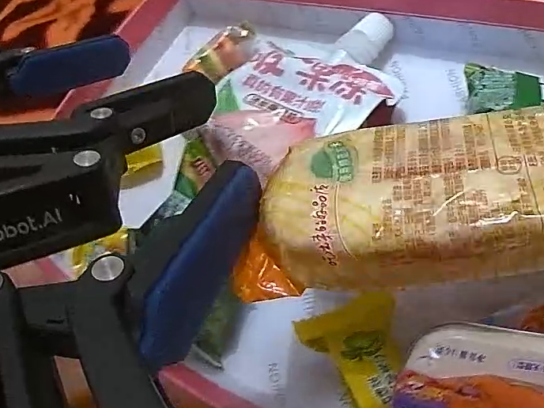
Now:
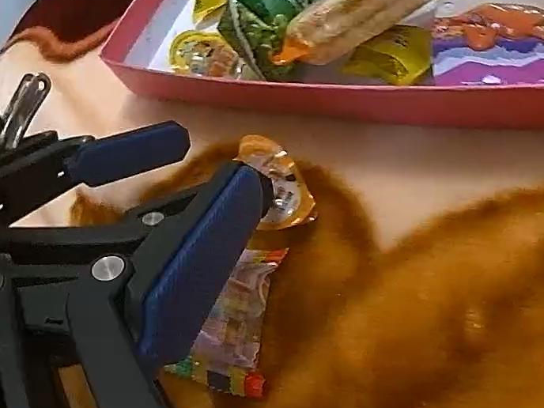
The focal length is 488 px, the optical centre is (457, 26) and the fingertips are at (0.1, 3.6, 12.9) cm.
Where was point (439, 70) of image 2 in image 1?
out of view
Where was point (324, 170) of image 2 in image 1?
out of view
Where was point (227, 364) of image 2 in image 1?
out of view
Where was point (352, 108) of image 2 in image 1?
out of view
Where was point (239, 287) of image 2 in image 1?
out of view
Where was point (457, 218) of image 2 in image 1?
out of view
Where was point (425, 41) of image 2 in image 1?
[392, 367]
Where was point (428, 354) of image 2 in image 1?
out of view
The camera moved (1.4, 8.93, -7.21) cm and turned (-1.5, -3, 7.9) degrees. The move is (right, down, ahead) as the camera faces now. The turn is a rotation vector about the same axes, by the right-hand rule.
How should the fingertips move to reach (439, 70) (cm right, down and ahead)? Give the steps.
Same point in image 1: out of view, so can't triangulate
Estimated depth ~ 17.4 cm
Right of the camera = (x - centre x) * depth / focal length = (439 - 457) * 17.4 / 488 = -0.6 cm
Down from the camera = (y - centre y) * depth / focal length = (70 - 26) * 17.4 / 488 = 1.6 cm
From the fingertips = (right, down, depth) - fingertips = (-0.6, 1.6, 17.4) - (0.1, 3.6, 12.9) = (-0.7, -2.0, 4.5) cm
Between the fingers? no
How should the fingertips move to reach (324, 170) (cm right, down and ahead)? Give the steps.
Same point in image 1: out of view, so can't triangulate
Estimated depth ~ 18.0 cm
Right of the camera ~ -5.2 cm
Down from the camera ~ 5.6 cm
From the fingertips = (right, down, depth) - fingertips = (-5.2, 5.6, 18.0) - (0.1, 3.6, 12.9) = (-5.3, 2.0, 5.1) cm
Between the fingers? no
